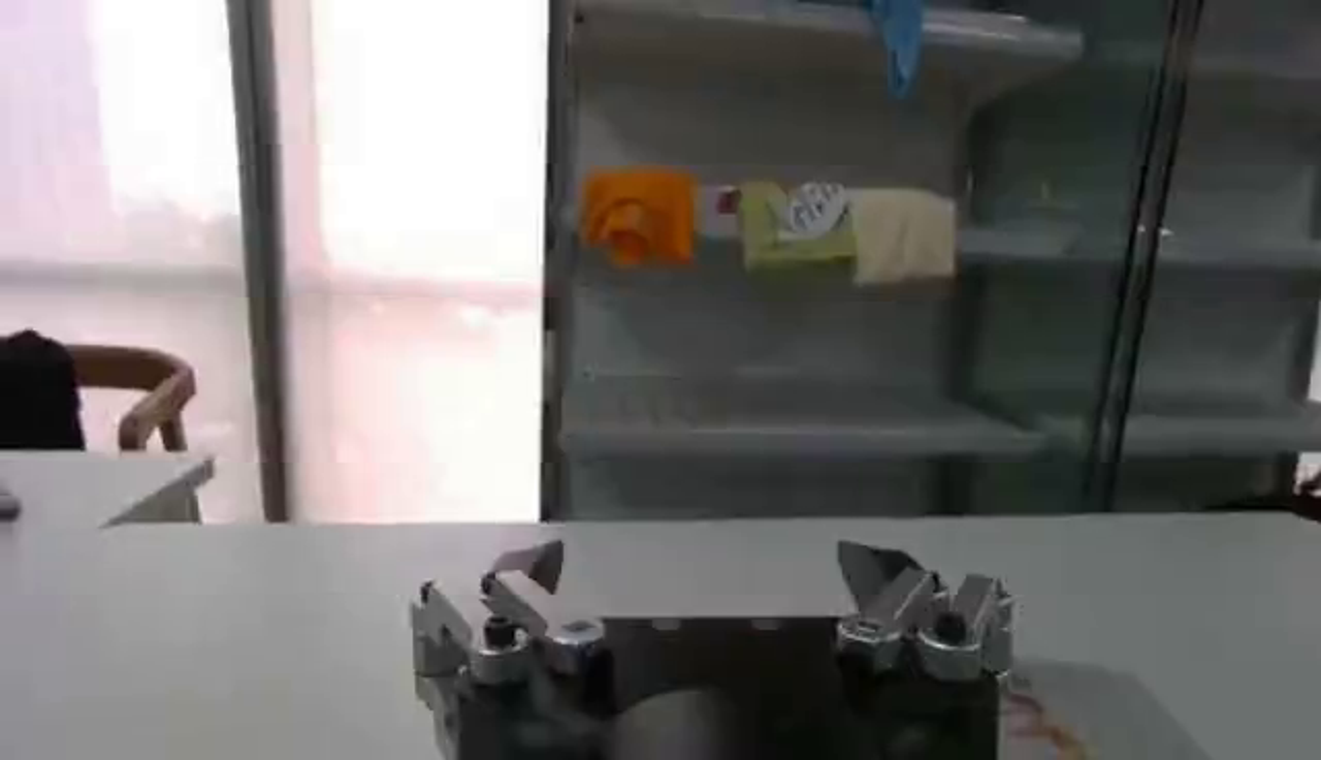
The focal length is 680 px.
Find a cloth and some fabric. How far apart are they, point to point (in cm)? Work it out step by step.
Cloth: pixel (634, 222), depth ≈ 105.3 cm
Fabric: pixel (905, 230), depth ≈ 114.2 cm
Offset in the image plane ≈ 45.2 cm
Depth offset = 114.2 − 105.3 = 8.9 cm
Straight-line distance = √(offset in the image plane² + depth offset²) = √(45.2² + 8.9²) = 46.1 cm
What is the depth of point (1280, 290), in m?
1.730
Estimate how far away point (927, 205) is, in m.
1.150
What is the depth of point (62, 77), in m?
1.484
